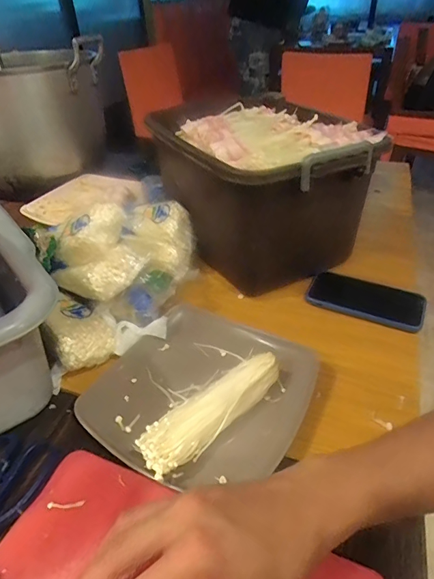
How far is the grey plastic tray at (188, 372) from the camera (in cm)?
41.5
